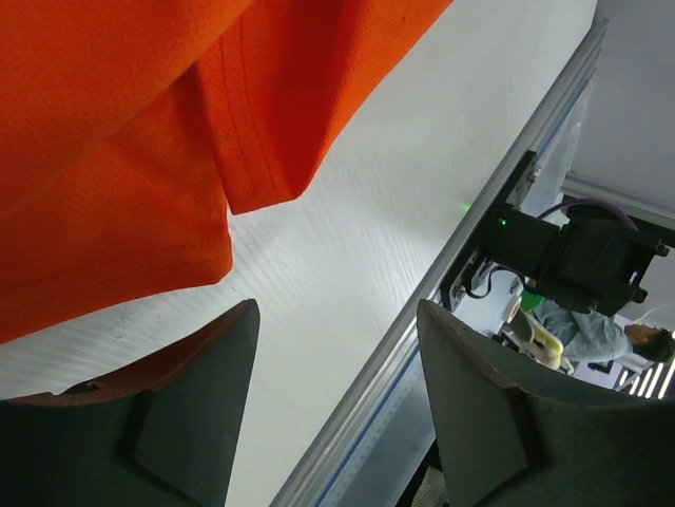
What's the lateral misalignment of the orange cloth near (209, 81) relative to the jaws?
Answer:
1.3 inches to the left
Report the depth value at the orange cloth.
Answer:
approx. 4.3 inches
